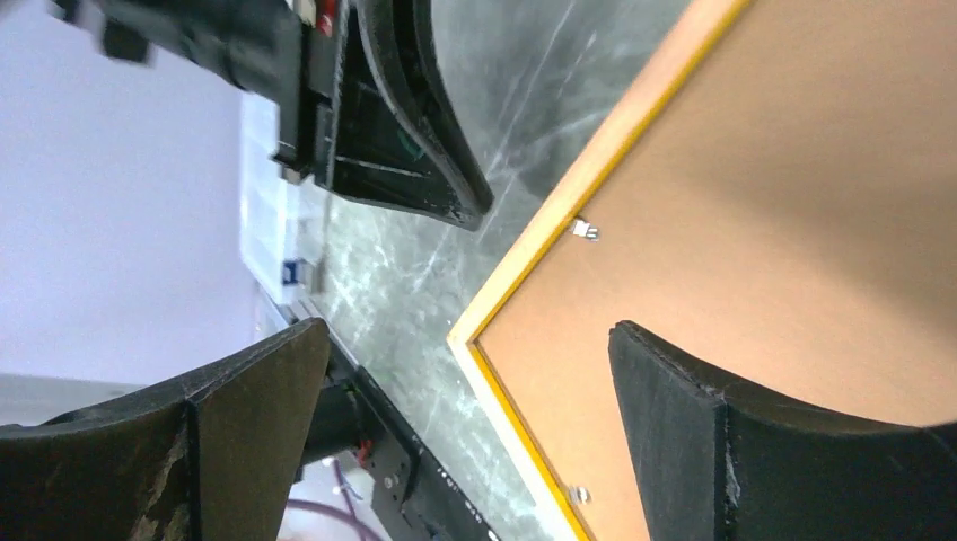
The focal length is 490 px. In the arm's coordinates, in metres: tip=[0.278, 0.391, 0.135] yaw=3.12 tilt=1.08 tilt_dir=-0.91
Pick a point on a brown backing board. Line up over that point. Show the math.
Brown backing board: pixel (772, 209)
Spot straight below the gripper: (673, 288)
Gap right in the image ≈ 0.038 m
Gap up in the image ≈ 0.036 m
Image right, in the arm's axes = (cos(yaw), sin(yaw)) = (cos(3.12), sin(3.12)) = (-1.000, 0.022)
Image up, in the arm's axes = (-sin(yaw), cos(yaw)) = (-0.022, -1.000)
Move = gap right * image right + gap up * image up = 0.038 * (-1.000, 0.022) + 0.036 * (-0.022, -1.000) = (-0.039, -0.035) m
Target = tip + move = (0.278, 0.391) + (-0.039, -0.035) = (0.239, 0.356) m
Length of the move = sqrt((-0.039)^2 + (-0.035)^2) = 0.052 m
Lined up before the move (within 0.02 m)? 0.052 >= 0.02, so no
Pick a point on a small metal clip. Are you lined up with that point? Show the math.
Small metal clip: pixel (582, 230)
Spot straight below the gripper: (673, 288)
Gap right in the image ≈ -0.046 m
Gap up in the image ≈ 0.025 m
Image right, in the arm's axes = (cos(yaw), sin(yaw)) = (cos(3.12), sin(3.12)) = (-1.000, 0.022)
Image up, in the arm's axes = (-sin(yaw), cos(yaw)) = (-0.022, -1.000)
Move = gap right * image right + gap up * image up = -0.046 * (-1.000, 0.022) + 0.025 * (-0.022, -1.000) = (0.045, -0.026) m
Target = tip + move = (0.278, 0.391) + (0.045, -0.026) = (0.323, 0.365) m
Length of the move = sqrt(0.045^2 + (-0.026)^2) = 0.052 m
Lined up (within 0.02 m)? 0.052 >= 0.02, so no
